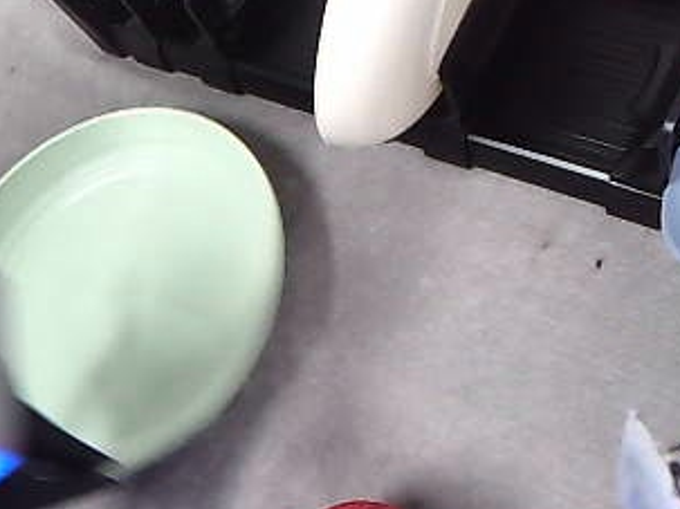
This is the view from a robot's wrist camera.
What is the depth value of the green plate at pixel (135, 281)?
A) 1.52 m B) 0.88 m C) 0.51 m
C)
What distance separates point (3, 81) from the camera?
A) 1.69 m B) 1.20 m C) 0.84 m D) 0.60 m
D)
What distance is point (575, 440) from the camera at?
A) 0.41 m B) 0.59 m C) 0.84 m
A)
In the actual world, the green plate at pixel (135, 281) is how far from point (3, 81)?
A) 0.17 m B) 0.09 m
A)
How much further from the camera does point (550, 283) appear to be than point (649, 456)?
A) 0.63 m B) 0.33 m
B)
